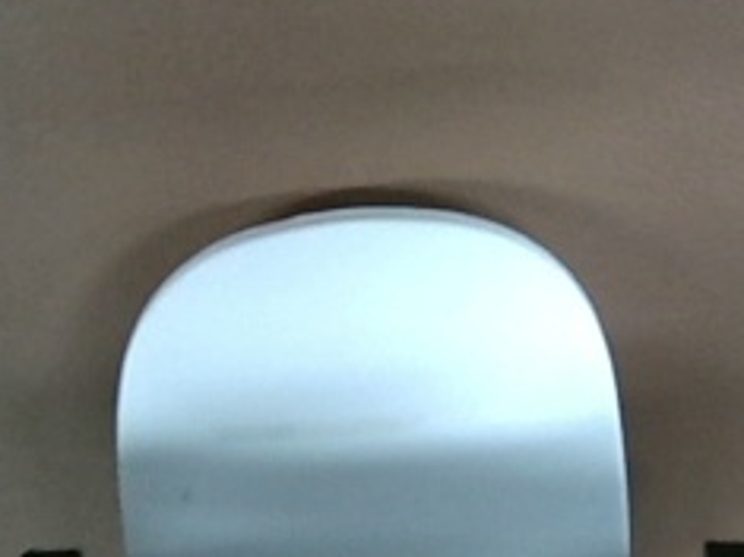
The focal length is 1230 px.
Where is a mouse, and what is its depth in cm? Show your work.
Position in the image: (372, 460)
Edges: (125, 538), (628, 538)
Apparent size = 628 − 125 = 503 px
Real size ≈ 6.0 cm
Distance from the camera = focal length × real size ÷ apparent size = 1230 × 6.0 ÷ 503 = 14.7 cm
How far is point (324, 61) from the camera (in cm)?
13.6
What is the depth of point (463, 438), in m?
0.144
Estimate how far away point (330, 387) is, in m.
0.141
